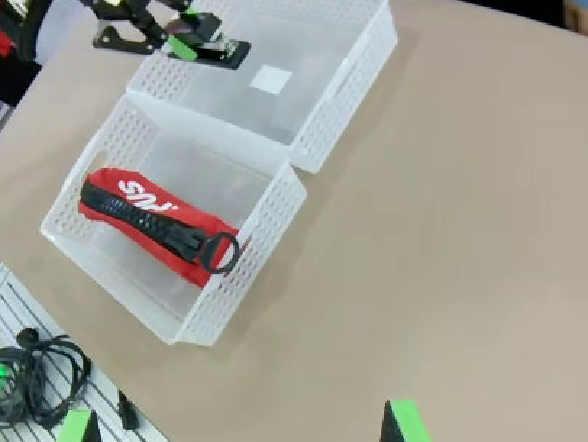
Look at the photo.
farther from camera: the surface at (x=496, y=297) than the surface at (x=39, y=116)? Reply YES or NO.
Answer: NO
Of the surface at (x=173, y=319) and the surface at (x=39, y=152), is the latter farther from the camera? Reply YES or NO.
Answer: YES
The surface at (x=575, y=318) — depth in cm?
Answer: 39.7 centimetres
